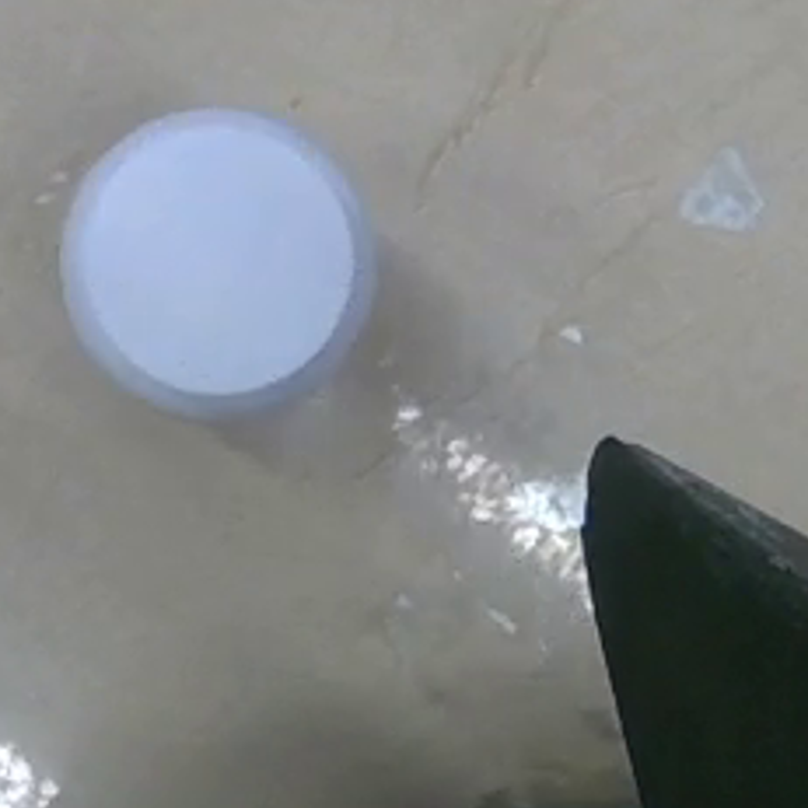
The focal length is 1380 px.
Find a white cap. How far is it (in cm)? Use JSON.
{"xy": [218, 267], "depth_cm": 19.6}
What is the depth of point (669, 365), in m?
0.28
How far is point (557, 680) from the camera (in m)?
0.28
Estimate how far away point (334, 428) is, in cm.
28.3
